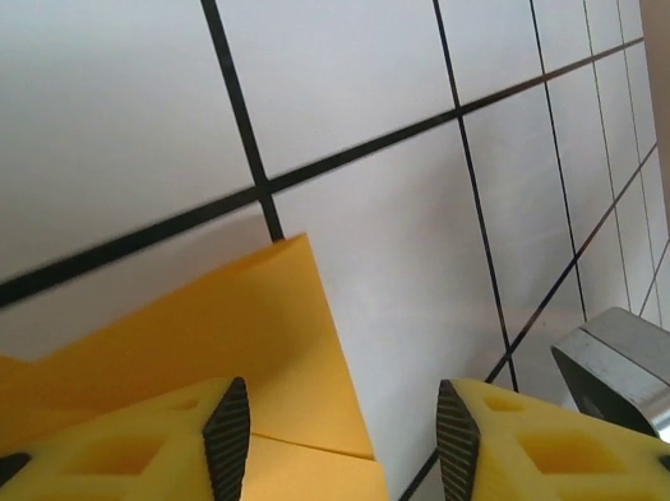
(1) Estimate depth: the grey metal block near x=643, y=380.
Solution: 11.8 cm
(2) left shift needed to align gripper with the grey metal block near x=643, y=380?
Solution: nope
